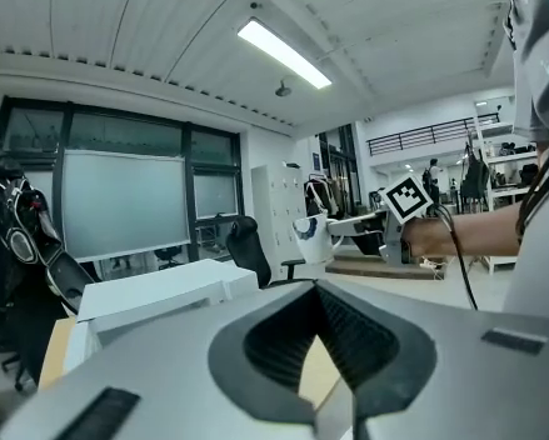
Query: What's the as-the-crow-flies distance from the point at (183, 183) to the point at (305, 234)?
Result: 2.85 m
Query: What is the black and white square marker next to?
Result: It is next to the person's hand, on the device being held.
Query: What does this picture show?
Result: A wide-angle view over a dark gripper in a white-walled workspace, with large windows, an office chair, white furniture, and a person's arm near a device with a black and white square marker.
